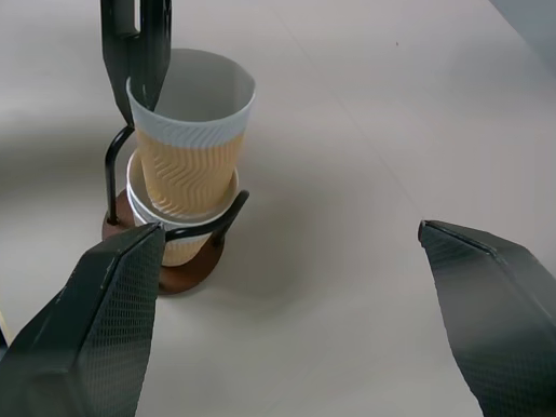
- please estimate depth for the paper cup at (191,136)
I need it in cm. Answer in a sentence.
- In camera coordinates, the paper cup at (191,136) has a depth of 20.8 centimeters.
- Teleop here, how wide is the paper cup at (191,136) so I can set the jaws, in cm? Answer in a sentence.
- Measured across, the paper cup at (191,136) comes to 5.8 centimeters.
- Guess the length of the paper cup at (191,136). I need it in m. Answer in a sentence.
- The maximum extent of the paper cup at (191,136) is roughly 0.096 meters.
